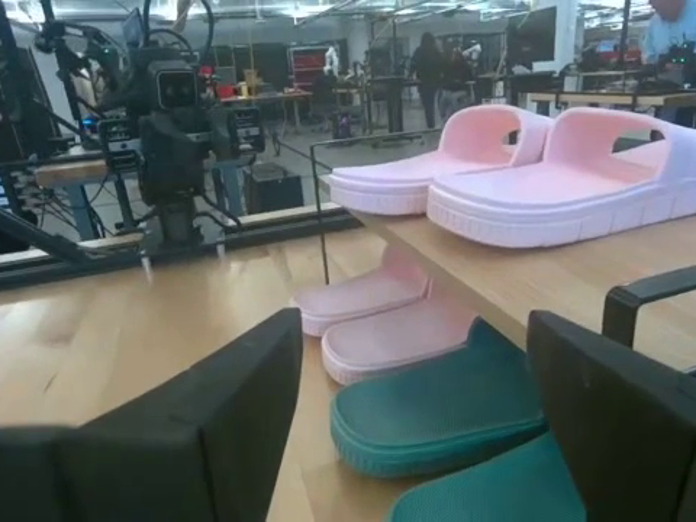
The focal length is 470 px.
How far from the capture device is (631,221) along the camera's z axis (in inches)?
10.61

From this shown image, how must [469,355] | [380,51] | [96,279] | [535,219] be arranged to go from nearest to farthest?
[535,219] < [469,355] < [96,279] < [380,51]

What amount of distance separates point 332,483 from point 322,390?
102 millimetres

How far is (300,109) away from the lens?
14.219 ft

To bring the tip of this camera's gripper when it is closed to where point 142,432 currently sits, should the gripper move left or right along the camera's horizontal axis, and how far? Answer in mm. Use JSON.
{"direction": "left", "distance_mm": 42}

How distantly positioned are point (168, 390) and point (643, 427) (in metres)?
0.069

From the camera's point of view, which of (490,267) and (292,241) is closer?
(490,267)

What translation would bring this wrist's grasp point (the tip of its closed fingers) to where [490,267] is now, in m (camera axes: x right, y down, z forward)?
(0.058, -0.015, 0.134)

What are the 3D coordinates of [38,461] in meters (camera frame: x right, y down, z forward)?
(-0.023, 0.015, 0.036)

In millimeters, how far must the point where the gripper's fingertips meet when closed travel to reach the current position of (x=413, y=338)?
311

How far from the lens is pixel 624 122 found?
296 millimetres

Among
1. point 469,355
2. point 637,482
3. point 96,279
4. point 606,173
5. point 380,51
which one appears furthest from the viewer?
point 380,51

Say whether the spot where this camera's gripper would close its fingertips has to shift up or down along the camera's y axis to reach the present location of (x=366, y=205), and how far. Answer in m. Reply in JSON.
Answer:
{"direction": "up", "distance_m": 0.056}

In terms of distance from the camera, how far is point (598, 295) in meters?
0.202

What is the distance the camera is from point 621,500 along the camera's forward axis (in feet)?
0.235

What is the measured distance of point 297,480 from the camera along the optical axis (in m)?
0.312

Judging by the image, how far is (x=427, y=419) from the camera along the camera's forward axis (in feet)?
1.002

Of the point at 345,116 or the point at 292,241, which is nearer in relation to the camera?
the point at 292,241

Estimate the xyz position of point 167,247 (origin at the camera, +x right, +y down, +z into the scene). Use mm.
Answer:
(-271, -21, 722)

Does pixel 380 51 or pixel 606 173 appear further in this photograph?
pixel 380 51

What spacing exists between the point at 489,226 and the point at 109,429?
21.4 centimetres

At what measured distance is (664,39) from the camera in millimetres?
2573

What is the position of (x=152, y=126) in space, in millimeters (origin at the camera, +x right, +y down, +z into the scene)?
(-219, -151, 540)

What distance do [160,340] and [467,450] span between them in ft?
1.158

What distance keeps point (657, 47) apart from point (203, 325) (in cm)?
313.1

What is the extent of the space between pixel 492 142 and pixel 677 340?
25.5 cm

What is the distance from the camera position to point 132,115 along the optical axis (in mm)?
571
